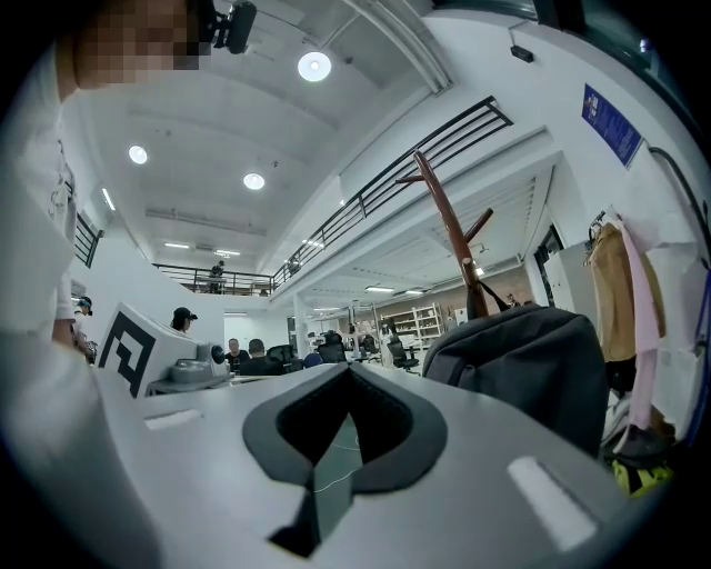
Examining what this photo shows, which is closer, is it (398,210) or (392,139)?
(398,210)

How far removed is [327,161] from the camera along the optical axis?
149.51 inches

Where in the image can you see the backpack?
(533, 368)

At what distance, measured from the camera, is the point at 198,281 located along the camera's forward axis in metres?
4.489

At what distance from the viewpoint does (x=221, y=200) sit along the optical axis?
411.3cm

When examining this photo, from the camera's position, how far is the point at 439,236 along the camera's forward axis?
9.217 feet

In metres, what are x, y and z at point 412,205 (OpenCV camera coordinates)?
(0.791, -1.003, 2.039)

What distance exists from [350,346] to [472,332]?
117.28 inches

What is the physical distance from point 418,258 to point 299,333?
3.402 metres

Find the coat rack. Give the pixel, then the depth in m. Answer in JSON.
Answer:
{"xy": [450, 228], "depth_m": 0.351}

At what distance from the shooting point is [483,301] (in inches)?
11.47

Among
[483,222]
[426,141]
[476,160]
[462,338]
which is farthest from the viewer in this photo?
[426,141]

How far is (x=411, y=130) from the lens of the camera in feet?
7.549

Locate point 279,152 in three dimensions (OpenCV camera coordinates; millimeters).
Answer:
(-1861, -3250, 3449)

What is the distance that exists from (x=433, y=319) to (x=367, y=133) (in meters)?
5.628

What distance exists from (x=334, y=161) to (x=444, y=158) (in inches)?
108.13

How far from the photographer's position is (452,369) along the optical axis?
7.42 inches

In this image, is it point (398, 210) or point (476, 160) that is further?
point (398, 210)

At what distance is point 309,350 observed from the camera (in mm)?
3868
